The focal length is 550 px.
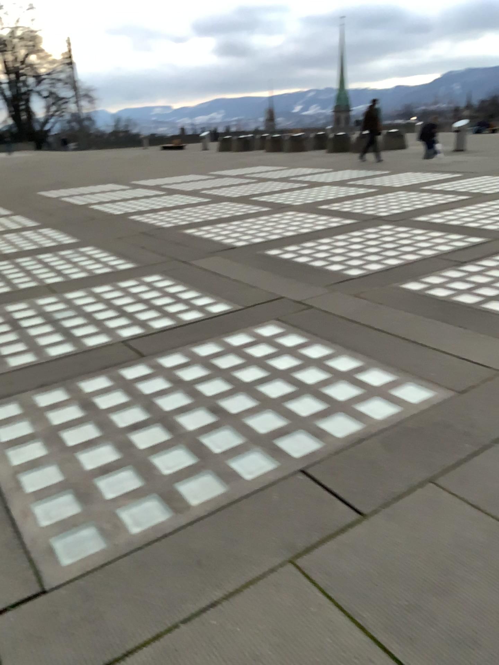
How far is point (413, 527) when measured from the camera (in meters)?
2.06

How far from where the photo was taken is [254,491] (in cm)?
233

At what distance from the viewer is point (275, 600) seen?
5.86ft

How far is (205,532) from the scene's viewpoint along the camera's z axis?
2105 mm

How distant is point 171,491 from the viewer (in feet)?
7.75

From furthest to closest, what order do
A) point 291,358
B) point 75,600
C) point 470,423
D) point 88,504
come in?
point 291,358 → point 470,423 → point 88,504 → point 75,600

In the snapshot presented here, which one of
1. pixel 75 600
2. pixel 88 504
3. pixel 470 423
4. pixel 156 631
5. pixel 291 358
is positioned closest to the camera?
pixel 156 631

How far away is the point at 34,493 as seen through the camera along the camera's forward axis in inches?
95.3

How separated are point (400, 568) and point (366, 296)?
10.4 feet

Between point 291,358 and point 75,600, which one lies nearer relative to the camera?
point 75,600

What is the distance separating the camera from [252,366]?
139 inches

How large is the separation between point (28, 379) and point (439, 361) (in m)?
2.60

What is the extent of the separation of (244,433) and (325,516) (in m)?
0.74

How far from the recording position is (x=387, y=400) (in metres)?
3.01

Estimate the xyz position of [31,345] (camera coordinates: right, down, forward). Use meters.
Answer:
(-1.61, 0.15, 4.12)

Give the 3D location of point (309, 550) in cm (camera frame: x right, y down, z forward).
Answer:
(22, 81, 198)

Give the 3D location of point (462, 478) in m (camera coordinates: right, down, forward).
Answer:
(0.89, 0.64, 2.32)

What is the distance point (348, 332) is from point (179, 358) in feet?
4.03

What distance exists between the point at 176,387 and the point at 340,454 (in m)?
1.16

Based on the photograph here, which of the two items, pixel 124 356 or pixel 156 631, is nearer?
pixel 156 631

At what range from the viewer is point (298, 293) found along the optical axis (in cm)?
498

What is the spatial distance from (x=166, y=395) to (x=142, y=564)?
133 cm
